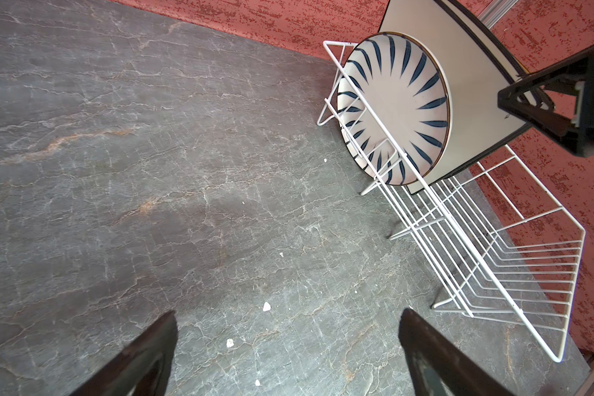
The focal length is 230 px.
My fingers vs the round streaked plate located at x=391, y=67: how far apart, left to right? [inches]
=> From here, 5.5 inches to the right.
If the hand keeps moving straight where it points, how far until the fingertips are level with the round streaked plate located at x=391, y=67? [inches]
=> Around 10.7 inches forward.
